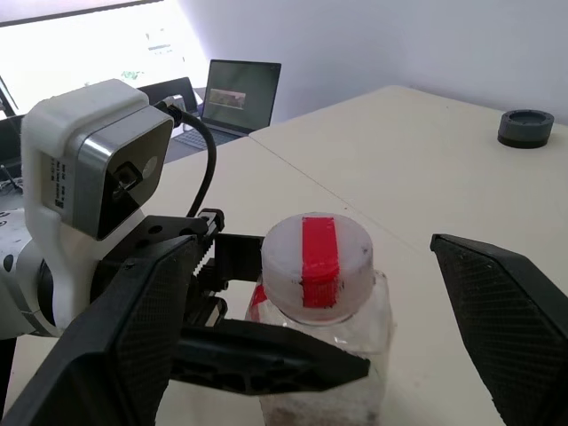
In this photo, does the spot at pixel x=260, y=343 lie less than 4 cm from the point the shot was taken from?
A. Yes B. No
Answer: B
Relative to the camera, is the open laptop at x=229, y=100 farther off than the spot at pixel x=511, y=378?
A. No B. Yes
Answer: B
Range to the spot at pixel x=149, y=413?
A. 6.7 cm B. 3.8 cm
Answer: A
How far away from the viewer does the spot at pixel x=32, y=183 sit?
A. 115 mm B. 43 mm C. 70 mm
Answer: A
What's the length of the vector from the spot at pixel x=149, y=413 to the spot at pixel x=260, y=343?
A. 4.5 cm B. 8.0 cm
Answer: A
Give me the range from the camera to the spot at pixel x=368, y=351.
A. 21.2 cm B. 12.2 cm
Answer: B
